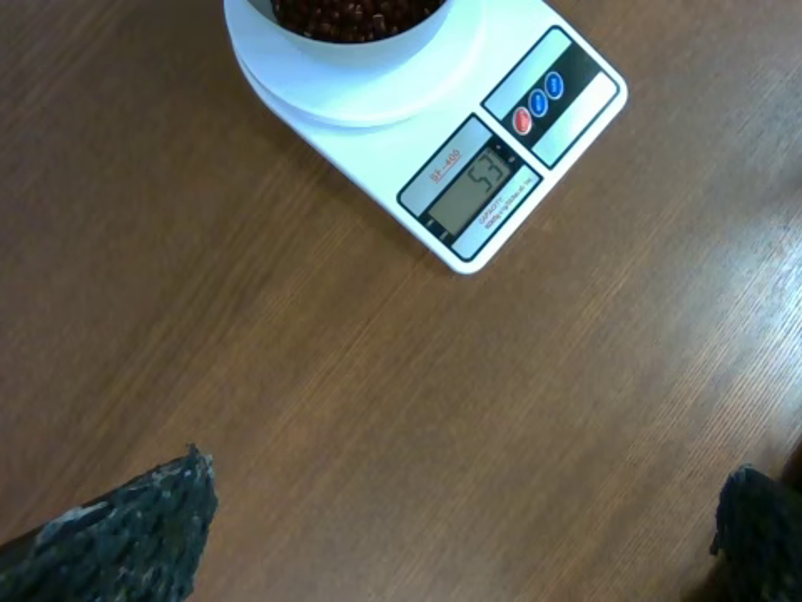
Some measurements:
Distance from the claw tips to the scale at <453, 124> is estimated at 0.251 metres.
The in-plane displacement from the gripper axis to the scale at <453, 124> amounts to 0.012 metres to the left and 0.027 metres up.
